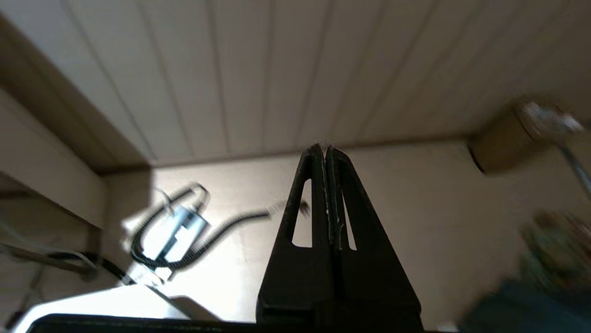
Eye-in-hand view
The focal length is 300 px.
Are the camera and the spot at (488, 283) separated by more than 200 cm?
Nope.
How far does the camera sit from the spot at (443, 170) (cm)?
Looks like 123.6 cm.
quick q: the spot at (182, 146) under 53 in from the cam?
Yep.
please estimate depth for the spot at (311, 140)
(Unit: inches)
Depth: 43.3 in.
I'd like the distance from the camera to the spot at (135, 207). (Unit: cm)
The depth is 101.9 cm.
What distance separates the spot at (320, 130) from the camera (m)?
Roughly 1.052 m.
